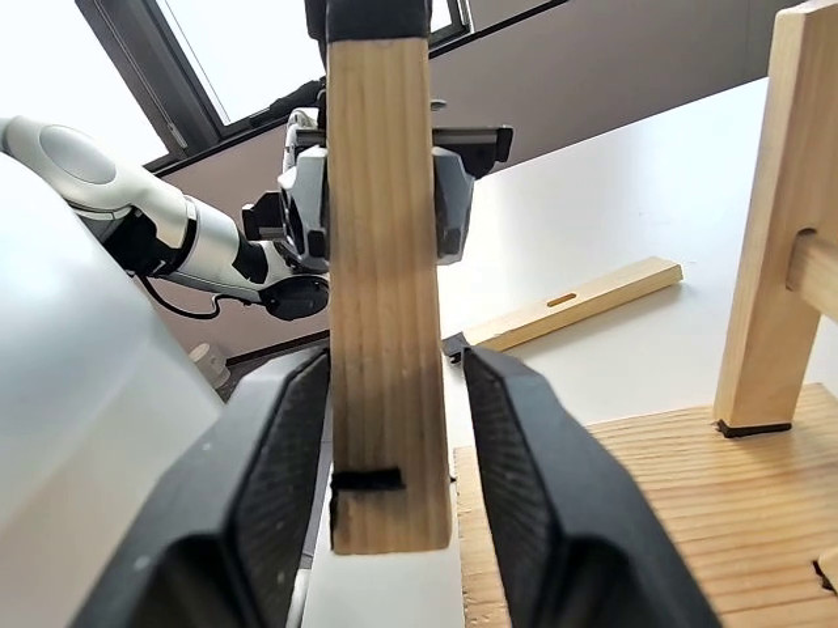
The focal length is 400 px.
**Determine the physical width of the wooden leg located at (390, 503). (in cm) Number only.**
2.8

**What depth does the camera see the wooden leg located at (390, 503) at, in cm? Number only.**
9.8

